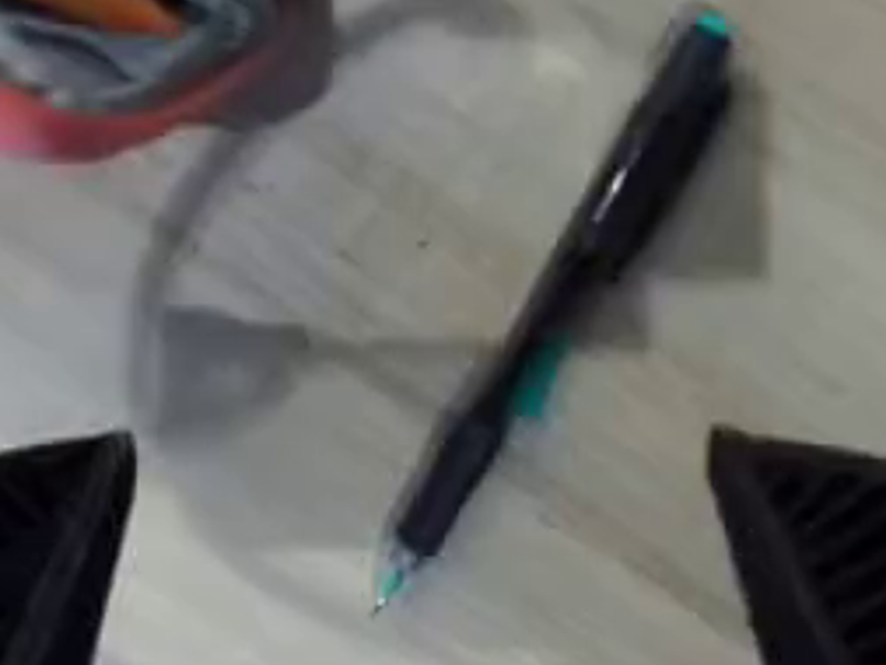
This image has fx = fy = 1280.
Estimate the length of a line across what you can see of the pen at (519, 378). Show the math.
True size ≈ 14.7 cm
Endpoints: (384, 607), (727, 29)
Size in pixels = √((727 − 384)² + (607 − 29)²) = 672 px
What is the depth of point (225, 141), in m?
0.27
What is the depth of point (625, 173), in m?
0.26
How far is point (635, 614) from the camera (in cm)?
29.0
